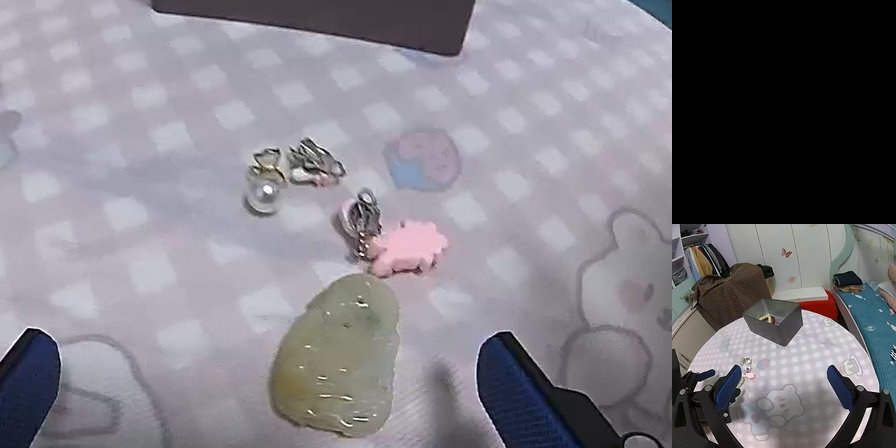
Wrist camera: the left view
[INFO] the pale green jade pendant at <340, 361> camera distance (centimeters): 12
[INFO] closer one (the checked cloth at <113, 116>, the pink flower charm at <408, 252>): pink flower charm
